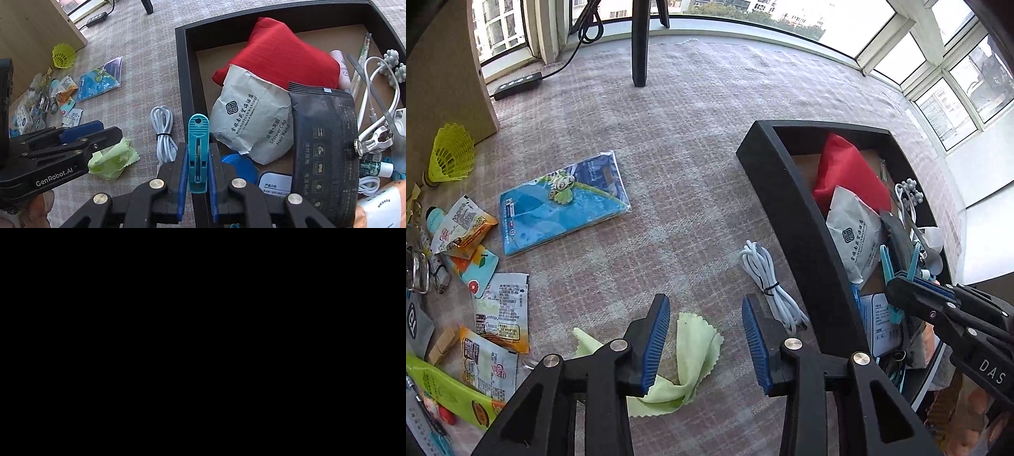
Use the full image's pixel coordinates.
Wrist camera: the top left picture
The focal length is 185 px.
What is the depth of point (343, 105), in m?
0.14
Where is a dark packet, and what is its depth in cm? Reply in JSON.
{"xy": [326, 140], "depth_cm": 12.3}
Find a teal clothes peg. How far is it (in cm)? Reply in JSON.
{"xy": [197, 140], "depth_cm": 10.7}
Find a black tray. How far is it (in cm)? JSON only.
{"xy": [182, 68], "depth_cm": 19.1}
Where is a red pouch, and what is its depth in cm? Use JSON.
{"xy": [278, 62], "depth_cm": 16.8}
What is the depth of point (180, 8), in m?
0.30
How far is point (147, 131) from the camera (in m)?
0.23
